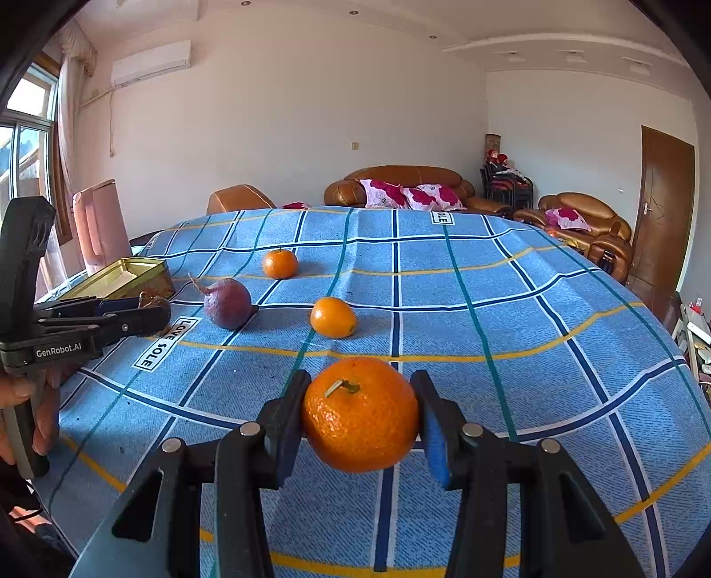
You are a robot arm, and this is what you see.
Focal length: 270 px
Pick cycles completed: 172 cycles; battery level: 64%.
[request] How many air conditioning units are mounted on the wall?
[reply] One
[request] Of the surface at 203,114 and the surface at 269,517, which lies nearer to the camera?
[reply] the surface at 269,517
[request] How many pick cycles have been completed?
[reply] A total of 172 pick cycles have been completed.
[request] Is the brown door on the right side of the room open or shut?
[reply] Shut
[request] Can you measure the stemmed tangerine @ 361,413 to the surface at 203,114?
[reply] approximately 282.8cm
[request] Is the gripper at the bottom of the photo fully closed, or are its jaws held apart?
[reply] Open, with its jaws held apart
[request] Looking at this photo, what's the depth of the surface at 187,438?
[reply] approximately 14.1cm
